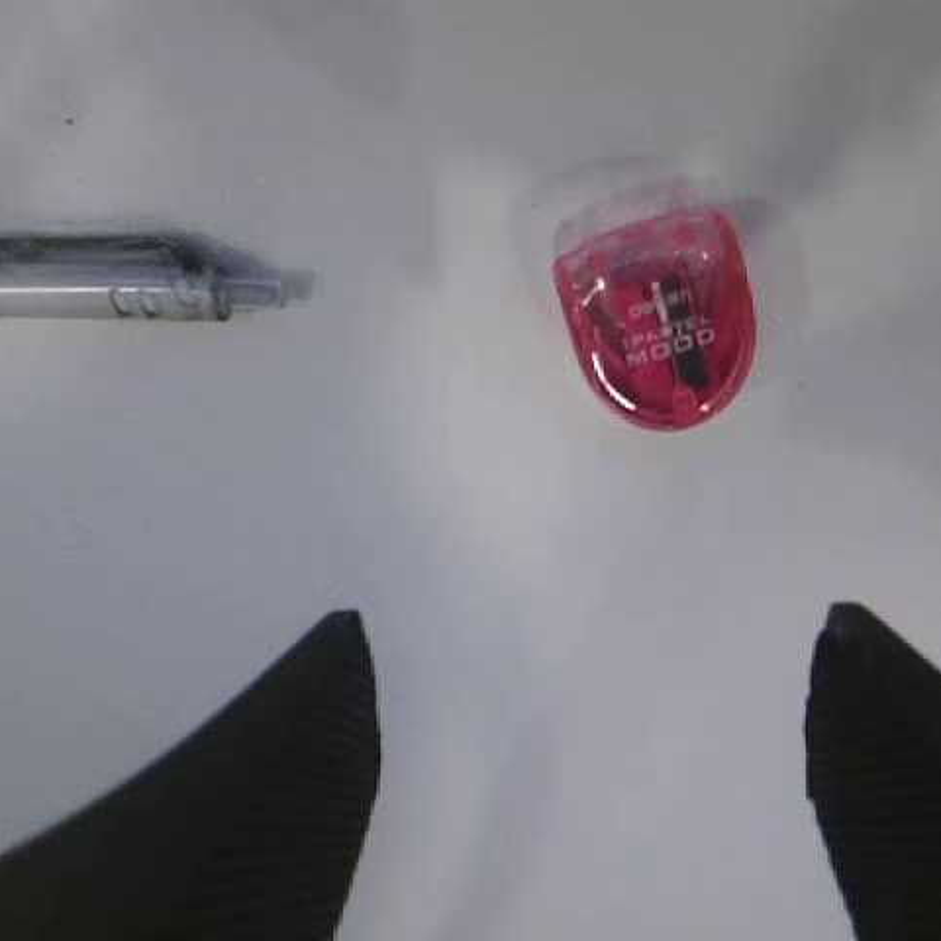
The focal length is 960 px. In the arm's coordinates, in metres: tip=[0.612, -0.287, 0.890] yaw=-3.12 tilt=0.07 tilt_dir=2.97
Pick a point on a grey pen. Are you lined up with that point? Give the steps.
Grey pen: at (99, 275)
Where the gripper would land: (550, 370)
Offset right in the picture ≈ -0.085 m
Offset up in the picture ≈ 0.024 m
Picture right, in the arm's axes = (cos(yaw), sin(yaw)) = (cos(-3.12), sin(-3.12)) = (-1.000, -0.022)
Picture up, in the arm's axes = (-sin(yaw), cos(yaw)) = (0.022, -1.000)
Move = offset right × picture right + offset up × picture up = -0.085 × (-1.000, -0.022) + 0.024 × (0.022, -1.000) = (0.086, -0.022) m
Goal = tip + move = (0.612, -0.287) + (0.086, -0.022) = (0.698, -0.309) m
Length of the move = √(0.086² + (-0.022)²) = 0.089 m
Lined up (within 0.02 m)? 0.089 ≥ 0.02, so no
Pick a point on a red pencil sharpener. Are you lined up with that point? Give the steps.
Red pencil sharpener: at (653, 293)
Where the gripper would land: (550, 370)
Offset right in the picture ≈ 0.019 m
Offset up in the picture ≈ 0.021 m
Picture right, in the arm's axes = (cos(yaw), sin(yaw)) = (cos(-3.12), sin(-3.12)) = (-1.000, -0.022)
Picture up, in the arm's axes = (-sin(yaw), cos(yaw)) = (0.022, -1.000)
Move = offset right × picture right + offset up × picture up = 0.019 × (-1.000, -0.022) + 0.021 × (0.022, -1.000) = (-0.019, -0.021) m
Goal = tip + move = (0.612, -0.287) + (-0.019, -0.021) = (0.593, -0.308) m
Length of the move = √((-0.019)² + (-0.021)²) = 0.028 m
Lined up (within 0.02 m)? 0.028 ≥ 0.02, so no
